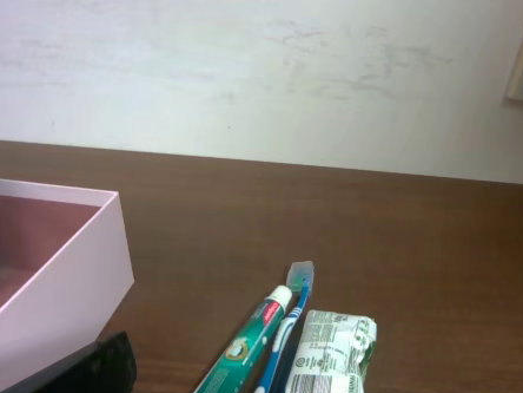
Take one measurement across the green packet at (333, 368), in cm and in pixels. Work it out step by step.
Actual size ≈ 4.9 cm
Edge pixels: (293, 365), (365, 372)
Apparent size = √((365 - 293)² + (372 - 365)²) = 72 px
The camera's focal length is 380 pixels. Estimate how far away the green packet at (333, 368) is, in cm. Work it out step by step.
Depth = focal length × actual size / apparent size = 380 × 4.9 / 72 = 25.9 cm
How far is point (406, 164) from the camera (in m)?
0.64
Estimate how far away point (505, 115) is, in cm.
59.8
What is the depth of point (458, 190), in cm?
60.8
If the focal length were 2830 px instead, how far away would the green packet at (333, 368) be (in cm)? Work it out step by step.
Depth = focal length × actual size / apparent size = 2830 × 4.9 / 72 = 192.6 cm
